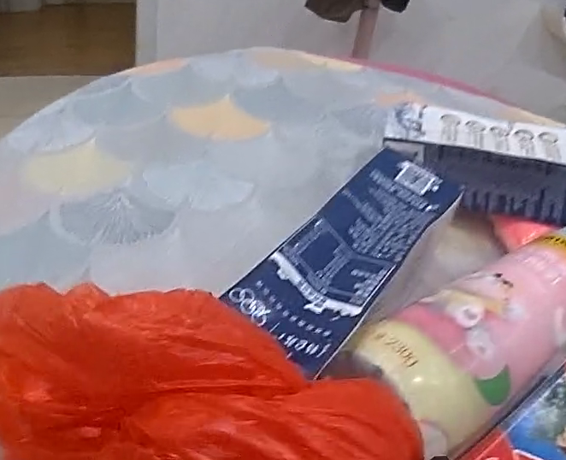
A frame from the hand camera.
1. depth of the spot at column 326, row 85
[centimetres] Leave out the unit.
37.2
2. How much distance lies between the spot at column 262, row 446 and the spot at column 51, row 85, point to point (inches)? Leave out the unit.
84.8
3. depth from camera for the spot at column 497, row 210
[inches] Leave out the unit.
10.2
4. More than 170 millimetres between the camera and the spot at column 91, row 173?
Yes.
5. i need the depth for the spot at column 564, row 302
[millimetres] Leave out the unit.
184
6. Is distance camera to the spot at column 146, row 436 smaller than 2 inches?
No.
